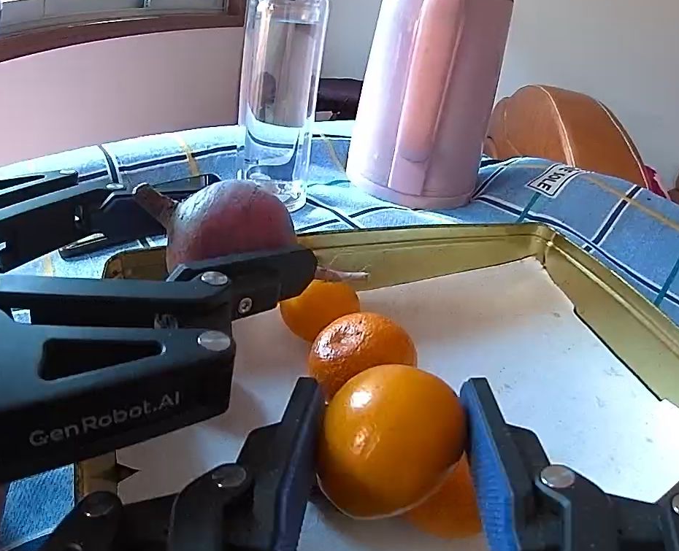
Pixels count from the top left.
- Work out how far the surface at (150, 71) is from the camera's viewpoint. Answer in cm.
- 140 centimetres from the camera.
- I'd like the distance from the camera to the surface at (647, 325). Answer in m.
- Estimated at 0.22 metres.
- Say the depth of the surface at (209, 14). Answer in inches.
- 65 inches or so.
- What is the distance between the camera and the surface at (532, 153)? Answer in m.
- About 1.34 metres.
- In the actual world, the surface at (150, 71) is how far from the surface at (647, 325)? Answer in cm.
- Roughly 166 centimetres in a straight line.
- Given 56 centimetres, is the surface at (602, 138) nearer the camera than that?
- no
